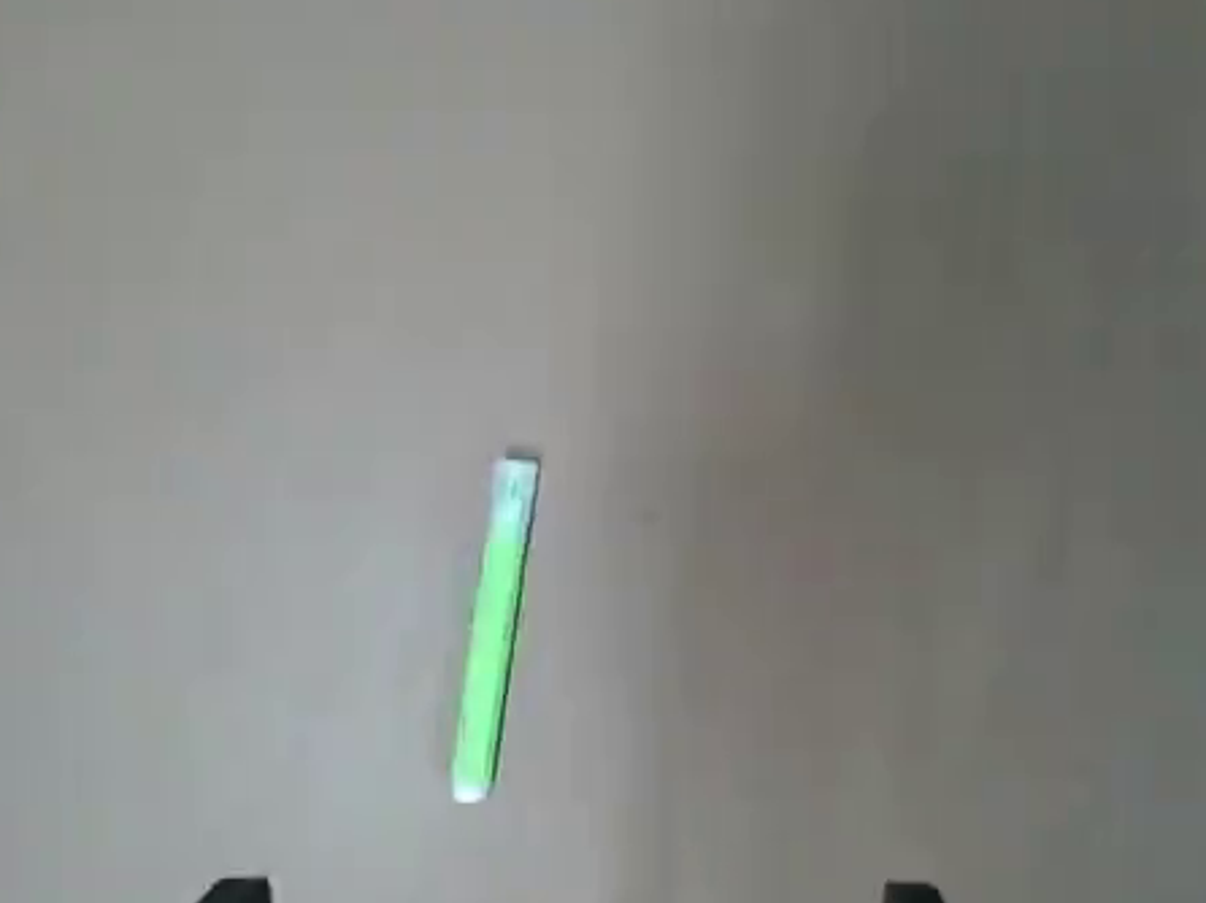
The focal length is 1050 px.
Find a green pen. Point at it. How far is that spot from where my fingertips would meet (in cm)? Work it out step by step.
Where the fingertips would meet: pixel (584, 898), depth ≈ 15.6 cm
Green pen: pixel (517, 469), depth ≈ 38.9 cm
Ahead = object depth − fingertip depth = 38.9 − 15.6 = 23.3 cm
Right of the fingertips ≈ -3.7 cm
Down from the fingertips ≈ -8.4 cm
Distance = √(ahead² + right² + down²) = √(23.3² + (-3.7)² + (-8.4)²) = 25.0 cm
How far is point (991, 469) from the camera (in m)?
0.392
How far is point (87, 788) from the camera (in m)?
0.408
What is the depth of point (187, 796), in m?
0.409
